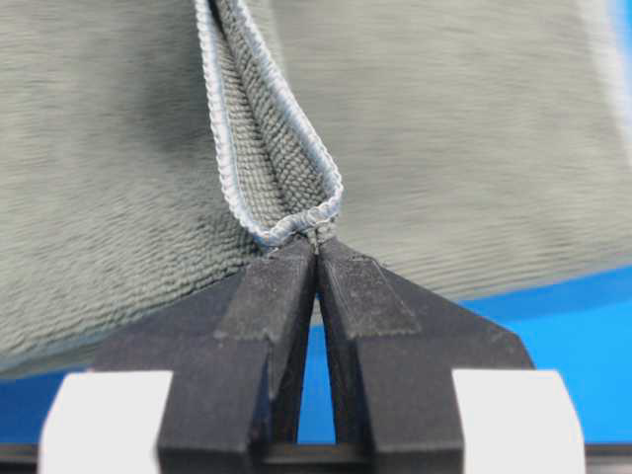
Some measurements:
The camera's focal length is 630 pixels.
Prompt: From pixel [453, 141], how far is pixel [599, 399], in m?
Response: 0.095 m or so.

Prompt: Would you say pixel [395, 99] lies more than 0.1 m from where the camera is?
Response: yes

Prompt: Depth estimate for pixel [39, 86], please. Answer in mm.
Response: The depth is 235 mm.

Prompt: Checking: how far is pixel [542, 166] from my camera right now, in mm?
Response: It's about 212 mm away.

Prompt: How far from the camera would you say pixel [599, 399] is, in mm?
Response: 194 mm from the camera.

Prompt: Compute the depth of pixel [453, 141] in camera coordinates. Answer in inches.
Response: Maybe 8.6 in.

